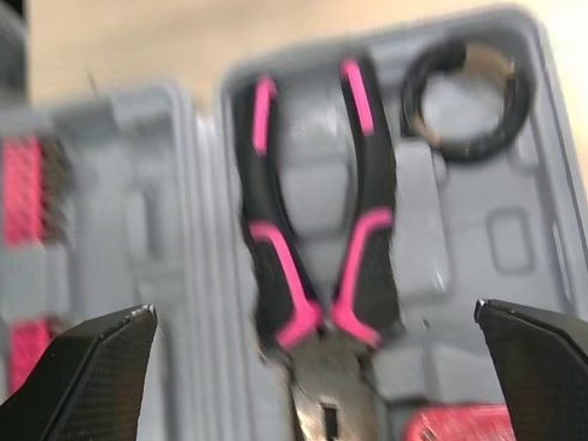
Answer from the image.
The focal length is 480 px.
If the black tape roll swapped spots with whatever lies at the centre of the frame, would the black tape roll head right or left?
left
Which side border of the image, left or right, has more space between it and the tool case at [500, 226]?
left
